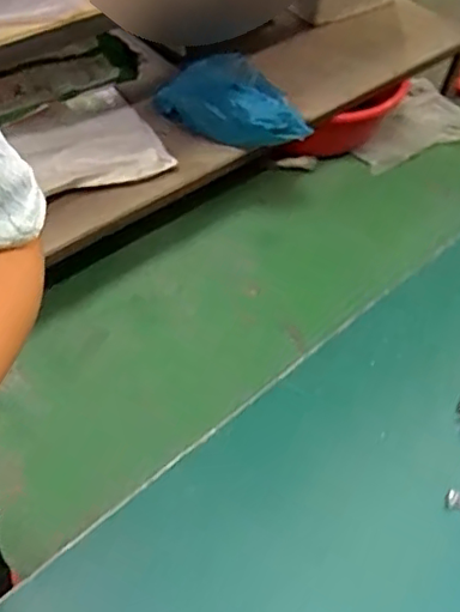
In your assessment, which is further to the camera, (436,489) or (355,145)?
(355,145)

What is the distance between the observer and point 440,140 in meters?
1.62

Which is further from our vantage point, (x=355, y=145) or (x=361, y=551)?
(x=355, y=145)

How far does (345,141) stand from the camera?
1.51 meters

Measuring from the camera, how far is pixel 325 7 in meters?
1.54

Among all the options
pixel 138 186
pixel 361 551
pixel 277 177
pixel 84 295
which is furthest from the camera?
pixel 277 177

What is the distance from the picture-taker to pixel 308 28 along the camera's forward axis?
158.4cm

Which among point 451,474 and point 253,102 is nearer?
point 451,474

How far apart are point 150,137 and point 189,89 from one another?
114 millimetres

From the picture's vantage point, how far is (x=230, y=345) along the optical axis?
1.18 meters

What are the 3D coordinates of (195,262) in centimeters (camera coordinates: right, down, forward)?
(-7.0, -8.9, 135.8)

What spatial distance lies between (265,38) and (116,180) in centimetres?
55.6

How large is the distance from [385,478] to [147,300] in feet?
3.18

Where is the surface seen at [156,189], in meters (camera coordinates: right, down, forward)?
(-0.132, -0.209, 1.188)

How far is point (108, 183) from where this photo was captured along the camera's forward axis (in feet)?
3.77

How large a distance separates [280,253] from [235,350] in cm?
27.5

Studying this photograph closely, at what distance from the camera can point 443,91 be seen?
1691mm

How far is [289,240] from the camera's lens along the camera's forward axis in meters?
1.38

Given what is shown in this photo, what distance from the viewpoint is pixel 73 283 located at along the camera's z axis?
133.7 cm

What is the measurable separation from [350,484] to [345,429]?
0.03 m

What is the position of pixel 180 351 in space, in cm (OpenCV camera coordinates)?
(-8.7, 7.5, 116.8)

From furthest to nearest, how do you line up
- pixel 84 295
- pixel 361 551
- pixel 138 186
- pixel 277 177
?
pixel 277 177 → pixel 84 295 → pixel 138 186 → pixel 361 551

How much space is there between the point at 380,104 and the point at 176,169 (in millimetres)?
479
